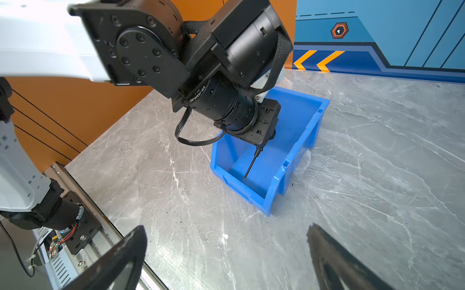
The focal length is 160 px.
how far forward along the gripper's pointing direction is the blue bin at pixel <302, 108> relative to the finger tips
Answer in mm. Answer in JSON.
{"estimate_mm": 300}
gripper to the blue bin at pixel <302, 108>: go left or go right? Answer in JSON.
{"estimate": "right"}
